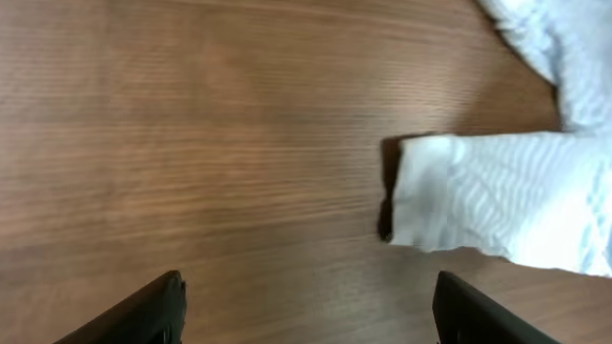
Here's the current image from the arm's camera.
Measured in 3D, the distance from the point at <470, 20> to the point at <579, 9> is 0.114 m.
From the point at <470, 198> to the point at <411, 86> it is 0.094 m.
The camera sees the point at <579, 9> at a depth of 0.249 m.
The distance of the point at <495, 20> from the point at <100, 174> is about 0.246 m.
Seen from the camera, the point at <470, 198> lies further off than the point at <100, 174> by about 0.091 m.
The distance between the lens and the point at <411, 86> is 0.202 m.
